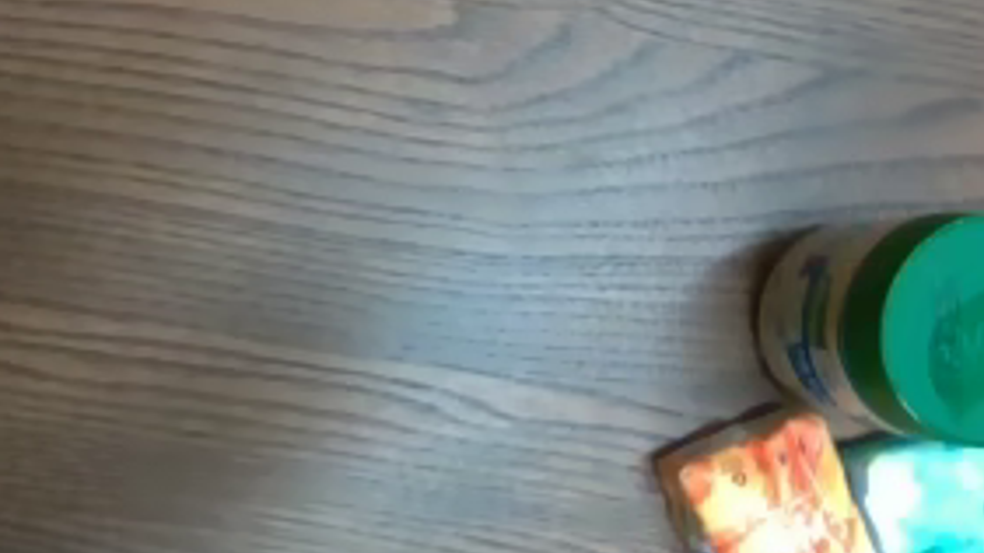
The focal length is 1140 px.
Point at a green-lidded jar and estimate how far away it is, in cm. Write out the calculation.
Pixel: (933, 316)
Edge pixels: (931, 215), (931, 435)
Size in the image = 435 − 215 = 220 px
Physical size ≈ 6.1 cm
Depth = focal length × physical size / size in the image = 1140 × 6.1 / 220 = 31.6 cm
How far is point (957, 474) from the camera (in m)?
0.368
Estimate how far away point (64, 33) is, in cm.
37.3
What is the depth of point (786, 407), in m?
0.389
